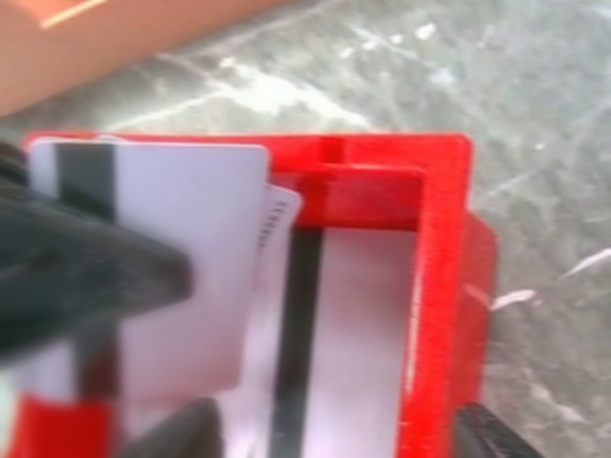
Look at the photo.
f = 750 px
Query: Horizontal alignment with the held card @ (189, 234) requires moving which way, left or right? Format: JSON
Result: {"answer": "left"}
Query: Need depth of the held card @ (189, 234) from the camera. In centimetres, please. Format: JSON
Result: {"answer_cm": 18.7}
